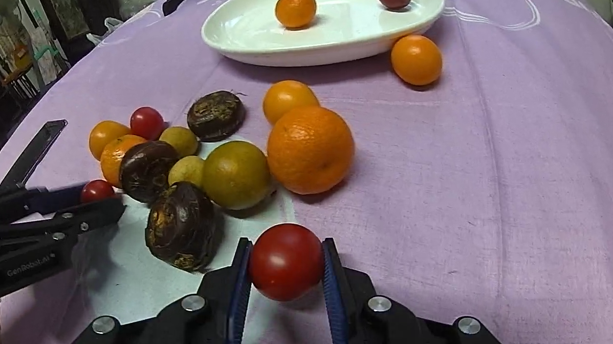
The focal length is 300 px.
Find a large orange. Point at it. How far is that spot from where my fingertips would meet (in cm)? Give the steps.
Where the fingertips would meet: pixel (289, 254), depth ≈ 12.9 cm
Large orange: pixel (311, 143), depth ≈ 13.7 cm
Ahead = object depth - fingertip depth = 13.7 - 12.9 = 0.8 cm
Right of the fingertips ≈ 1.0 cm
Down from the fingertips ≈ -4.9 cm
Straight-line distance = √(ahead² + right² + down²) = √(0.8² + 1.0² + (-4.9)²) = 5.1 cm
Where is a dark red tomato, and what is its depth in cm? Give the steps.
Position in the image: (286, 257)
Edge pixels: (249, 262), (323, 262)
Size in the image = 323 - 249 = 74 px
True size ≈ 2.6 cm
Distance from the camera = focal length × true size / size in the image = 300 × 2.6 / 74 = 10.5 cm
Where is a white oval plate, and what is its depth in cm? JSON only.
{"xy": [352, 26], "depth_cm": 27.1}
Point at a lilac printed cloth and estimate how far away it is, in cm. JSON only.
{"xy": [512, 193], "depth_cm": 12.8}
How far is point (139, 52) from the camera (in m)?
0.384
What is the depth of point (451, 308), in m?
0.106
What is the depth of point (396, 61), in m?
0.197
